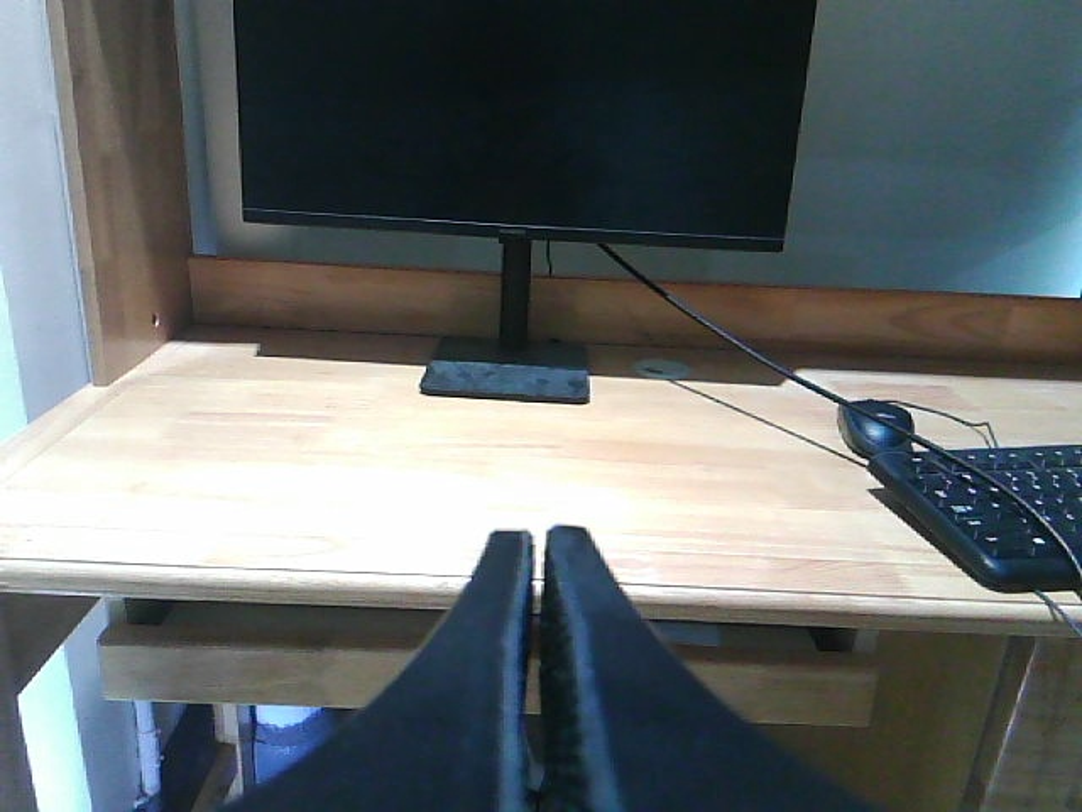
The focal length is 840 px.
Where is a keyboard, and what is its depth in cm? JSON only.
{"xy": [998, 508], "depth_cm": 61.2}
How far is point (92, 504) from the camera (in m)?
0.59
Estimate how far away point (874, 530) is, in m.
0.64
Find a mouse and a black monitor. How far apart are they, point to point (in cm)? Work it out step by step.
Mouse: pixel (871, 427), depth ≈ 75.6 cm
Black monitor: pixel (516, 109), depth ≈ 78.7 cm
Gap across the image ≈ 43.6 cm
Depth gap = 78.7 - 75.6 = 3.1 cm
Distance = √(gap across the image² + depth gap²) = √(43.6² + 3.1²) = 43.7 cm
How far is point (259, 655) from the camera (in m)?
0.56
